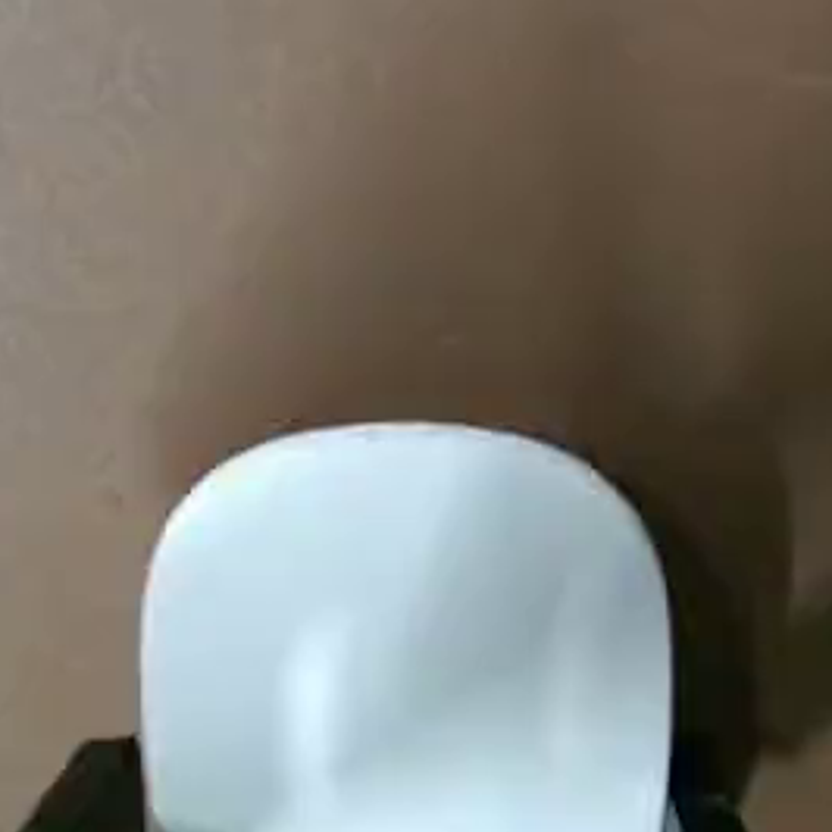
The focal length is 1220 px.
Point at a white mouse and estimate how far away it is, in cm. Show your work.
Pixel: (408, 689)
Edge pixels: (145, 735), (670, 735)
Span in pixels = 670 - 145 = 525 px
True span ≈ 5.8 cm
Distance = focal length × true span / span in pixels = 1220 × 5.8 / 525 = 13.5 cm
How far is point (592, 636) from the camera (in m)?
0.13
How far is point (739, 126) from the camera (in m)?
0.11
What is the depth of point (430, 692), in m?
0.13
